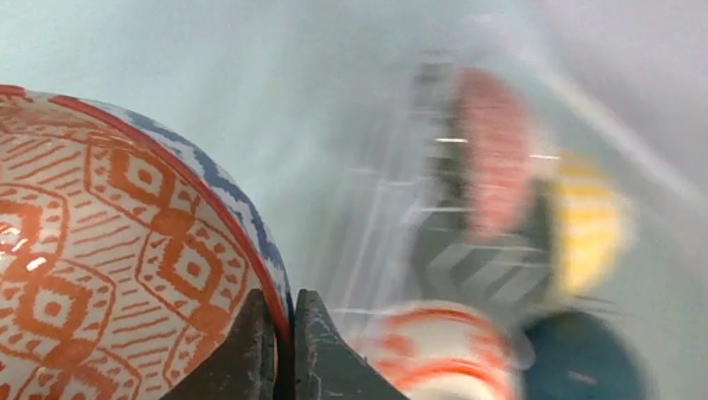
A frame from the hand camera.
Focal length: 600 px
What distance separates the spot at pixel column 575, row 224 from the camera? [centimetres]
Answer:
37.1 cm.
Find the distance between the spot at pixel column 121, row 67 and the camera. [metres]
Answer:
0.338 m.
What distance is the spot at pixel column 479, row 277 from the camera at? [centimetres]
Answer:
38.6 cm.
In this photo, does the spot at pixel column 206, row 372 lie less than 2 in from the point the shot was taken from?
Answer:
No.
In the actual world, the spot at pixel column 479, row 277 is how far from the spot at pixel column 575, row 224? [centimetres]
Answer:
6.5 cm.
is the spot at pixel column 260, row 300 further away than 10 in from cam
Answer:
No.
